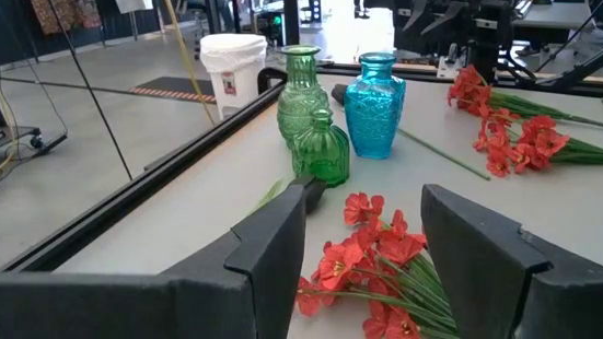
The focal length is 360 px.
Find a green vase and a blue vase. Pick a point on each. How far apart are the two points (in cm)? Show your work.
Green vase: pixel (322, 145), depth ≈ 39.4 cm
Blue vase: pixel (375, 92), depth ≈ 42.0 cm
Gap across the image ≈ 8.9 cm
Depth gap = 42.0 − 39.4 = 2.6 cm
Distance = √(gap across the image² + depth gap²) = √(8.9² + 2.6²) = 9.3 cm
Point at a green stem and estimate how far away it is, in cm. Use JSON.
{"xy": [407, 135], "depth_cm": 52.0}
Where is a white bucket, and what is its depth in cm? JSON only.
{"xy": [232, 53], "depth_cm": 206.1}
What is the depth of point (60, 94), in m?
3.387
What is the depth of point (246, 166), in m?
0.448
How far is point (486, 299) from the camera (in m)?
0.071
